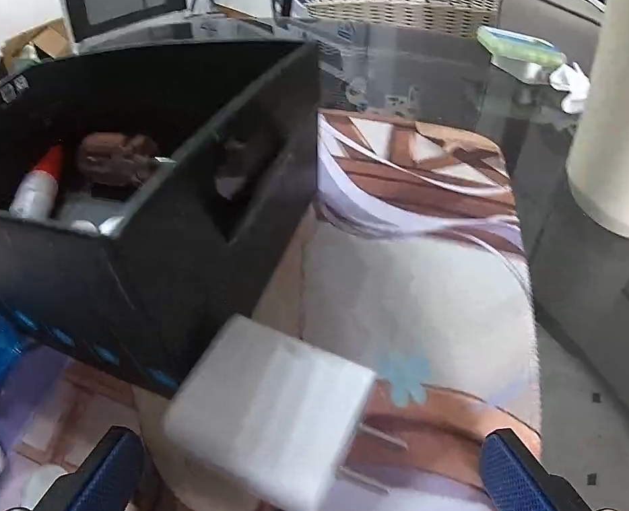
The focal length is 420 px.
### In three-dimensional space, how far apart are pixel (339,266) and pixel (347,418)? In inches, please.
3.0 in

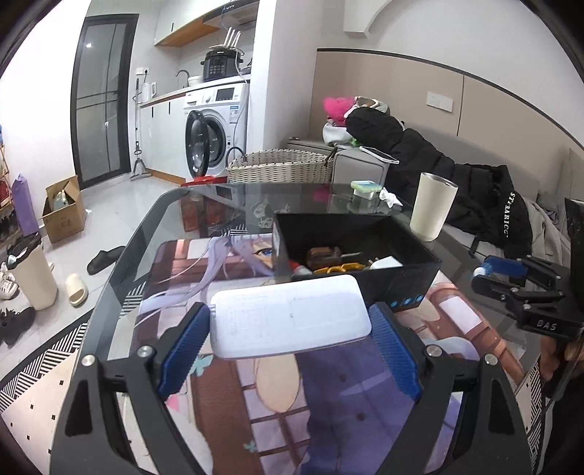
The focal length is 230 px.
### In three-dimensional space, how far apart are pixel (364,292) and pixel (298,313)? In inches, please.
4.5 in

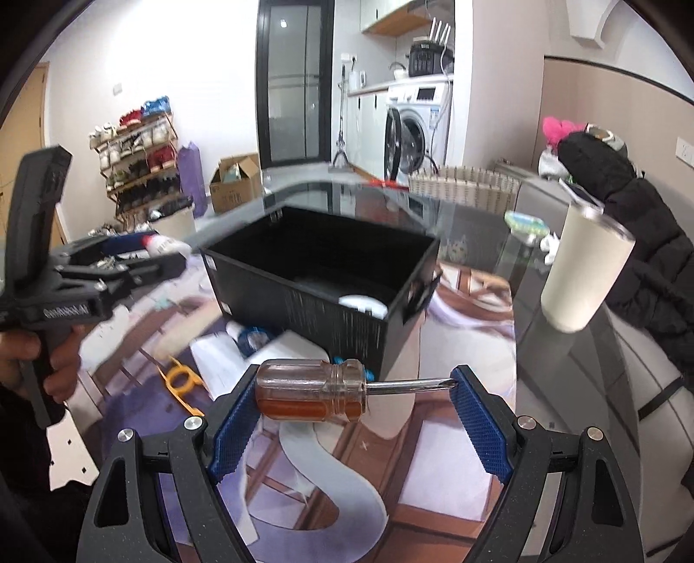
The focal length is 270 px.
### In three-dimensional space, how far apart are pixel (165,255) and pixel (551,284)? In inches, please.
14.1 in

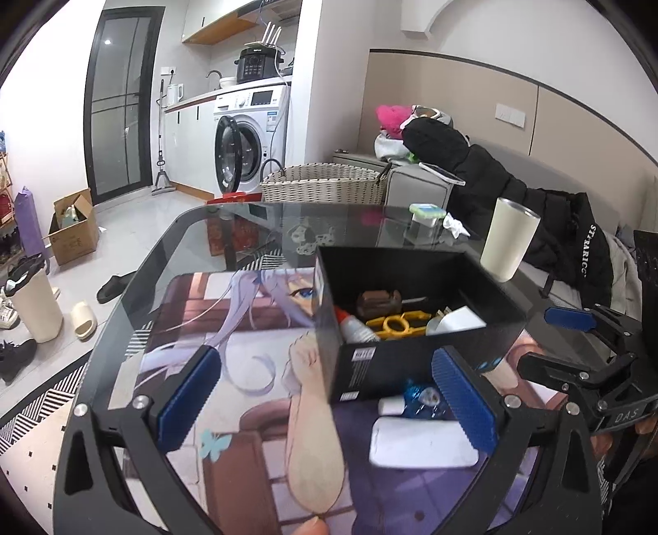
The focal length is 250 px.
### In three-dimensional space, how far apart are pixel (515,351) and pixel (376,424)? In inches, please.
8.0 in

